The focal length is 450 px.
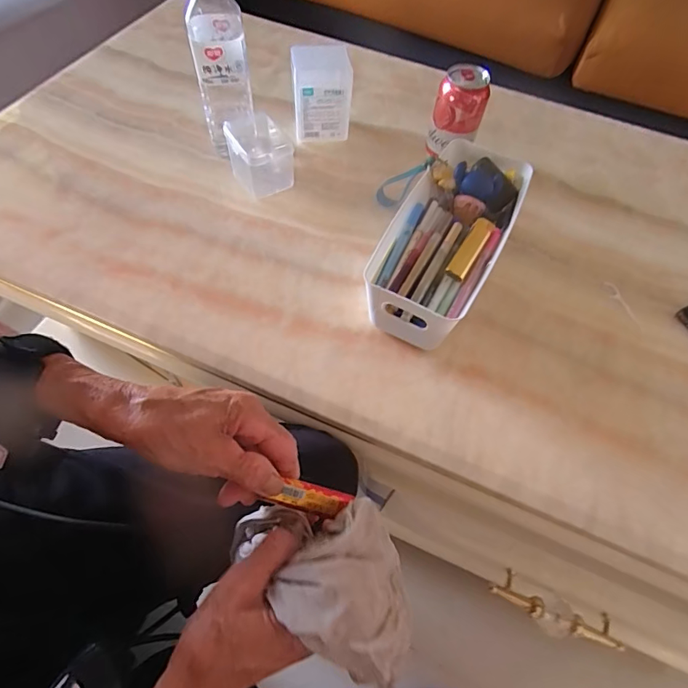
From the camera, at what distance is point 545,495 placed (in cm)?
40.7

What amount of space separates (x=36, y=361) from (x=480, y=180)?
1.496 feet

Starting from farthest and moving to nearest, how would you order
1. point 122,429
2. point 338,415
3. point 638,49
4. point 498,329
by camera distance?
point 638,49, point 498,329, point 338,415, point 122,429

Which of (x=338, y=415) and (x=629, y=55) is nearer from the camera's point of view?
(x=338, y=415)

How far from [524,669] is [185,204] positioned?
830 mm

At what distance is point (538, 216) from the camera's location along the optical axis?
599 millimetres

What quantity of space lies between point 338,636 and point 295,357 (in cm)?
26.1

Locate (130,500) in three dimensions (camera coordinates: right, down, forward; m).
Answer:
(-0.167, 0.123, 0.353)

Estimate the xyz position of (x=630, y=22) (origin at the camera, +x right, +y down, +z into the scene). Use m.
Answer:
(0.672, -0.755, 1.056)

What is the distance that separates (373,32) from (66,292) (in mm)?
1050

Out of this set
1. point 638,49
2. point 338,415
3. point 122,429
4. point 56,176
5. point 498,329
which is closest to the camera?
point 122,429

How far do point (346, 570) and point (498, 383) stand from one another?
0.887 feet

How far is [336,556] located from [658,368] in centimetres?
41.9

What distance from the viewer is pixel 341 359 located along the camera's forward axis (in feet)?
1.533

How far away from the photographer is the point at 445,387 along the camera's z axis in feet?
1.521

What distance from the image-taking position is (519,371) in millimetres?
476

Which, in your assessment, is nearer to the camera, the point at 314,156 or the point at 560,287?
the point at 560,287

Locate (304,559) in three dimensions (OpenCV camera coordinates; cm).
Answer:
(-2.4, 13.3, 27.8)

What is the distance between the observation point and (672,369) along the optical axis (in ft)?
1.606

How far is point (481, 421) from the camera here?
17.45 inches

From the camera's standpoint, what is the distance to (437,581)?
0.747 m

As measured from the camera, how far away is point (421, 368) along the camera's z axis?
472 millimetres

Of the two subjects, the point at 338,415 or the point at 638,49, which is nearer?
the point at 338,415
